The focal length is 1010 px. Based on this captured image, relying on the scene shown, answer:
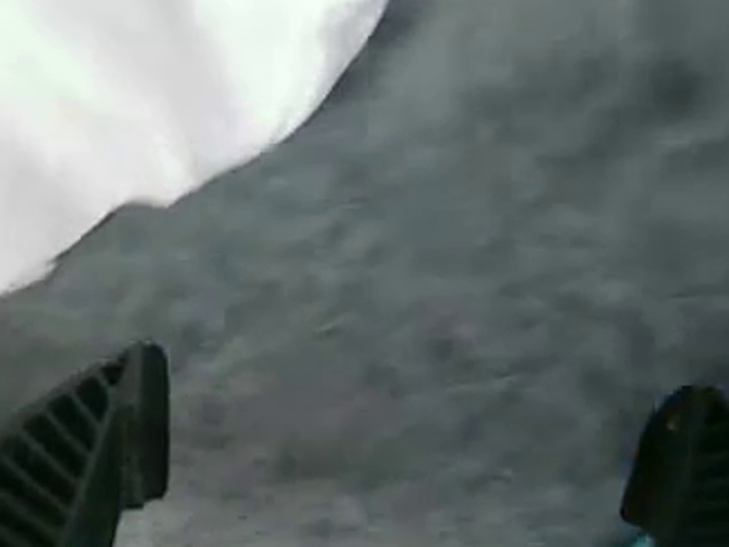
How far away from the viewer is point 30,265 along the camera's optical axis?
0.652ft

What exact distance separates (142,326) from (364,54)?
0.077m

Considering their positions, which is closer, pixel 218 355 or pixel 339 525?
pixel 218 355

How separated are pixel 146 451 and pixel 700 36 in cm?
10.5

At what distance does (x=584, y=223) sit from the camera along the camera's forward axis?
0.183m

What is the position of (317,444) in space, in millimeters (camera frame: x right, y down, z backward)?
(-10, 37, -223)

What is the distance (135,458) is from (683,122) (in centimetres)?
10.5

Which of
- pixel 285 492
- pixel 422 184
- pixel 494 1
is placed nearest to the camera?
pixel 494 1

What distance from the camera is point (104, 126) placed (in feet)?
0.586

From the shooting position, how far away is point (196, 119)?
0.580 ft

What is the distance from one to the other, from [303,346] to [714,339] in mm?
77

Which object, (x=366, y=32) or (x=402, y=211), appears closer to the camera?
(x=366, y=32)

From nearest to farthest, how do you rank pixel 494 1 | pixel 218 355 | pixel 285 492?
1. pixel 494 1
2. pixel 218 355
3. pixel 285 492

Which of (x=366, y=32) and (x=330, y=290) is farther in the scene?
(x=330, y=290)

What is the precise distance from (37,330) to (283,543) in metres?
0.080

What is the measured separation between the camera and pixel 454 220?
7.29 inches

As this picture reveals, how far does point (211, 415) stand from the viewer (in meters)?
0.220

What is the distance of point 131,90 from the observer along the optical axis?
0.174 m

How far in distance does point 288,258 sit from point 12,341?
66 mm

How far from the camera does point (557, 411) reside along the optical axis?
8.28 inches

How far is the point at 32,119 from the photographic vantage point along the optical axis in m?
0.179

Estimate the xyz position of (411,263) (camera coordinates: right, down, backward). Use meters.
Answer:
(0.009, -0.002, -0.191)

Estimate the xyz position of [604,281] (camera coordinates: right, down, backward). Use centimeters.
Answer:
(4.3, 0.1, -19.0)
